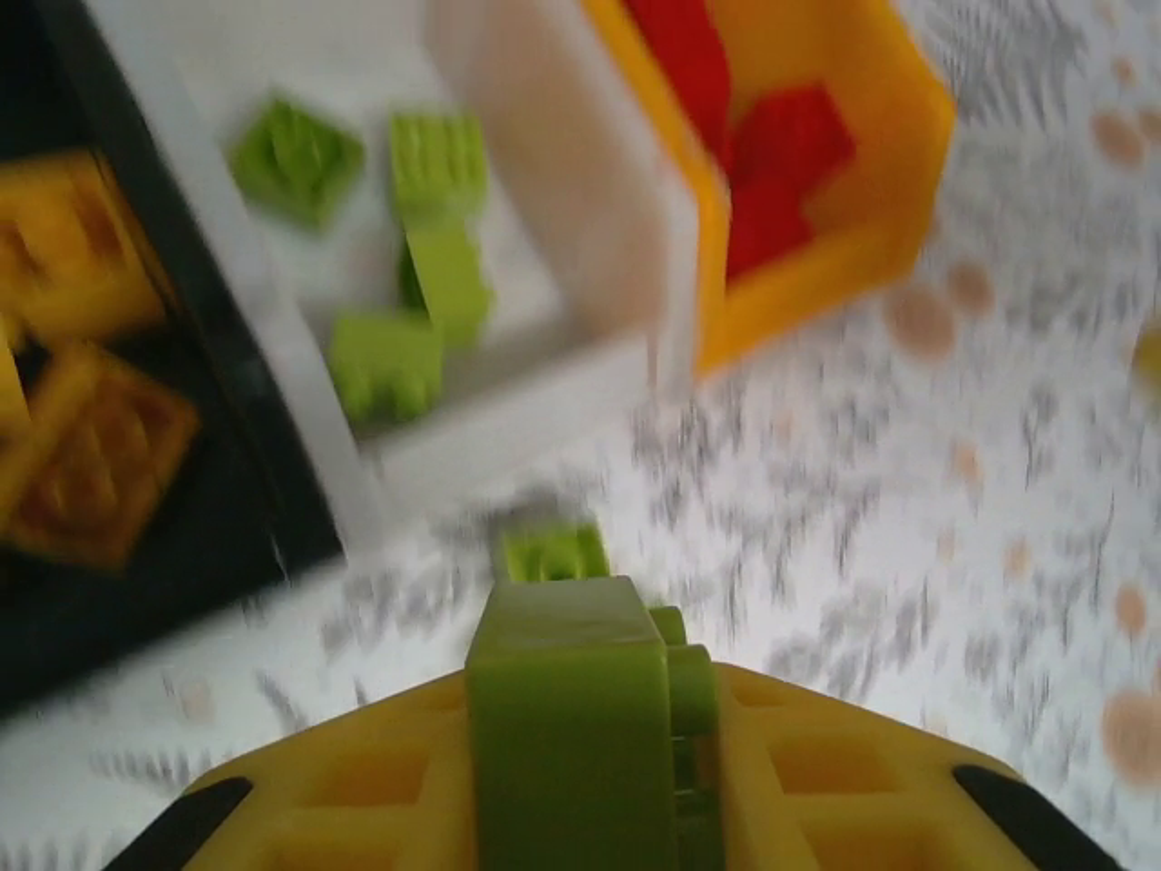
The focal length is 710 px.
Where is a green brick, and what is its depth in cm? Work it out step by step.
Position in the image: (296, 164)
Edge pixels: (272, 209), (321, 116)
Size in the image = √((321 − 272)² + (209 − 116)²) = 105 px
Physical size ≈ 3.4 cm
Distance = focal length × physical size / size in the image = 710 × 3.4 / 105 = 23.0 cm
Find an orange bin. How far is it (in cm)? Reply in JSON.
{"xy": [853, 46], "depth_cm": 25.8}
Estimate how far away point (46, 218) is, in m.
0.176
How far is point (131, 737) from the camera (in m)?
0.190
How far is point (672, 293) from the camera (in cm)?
21.2
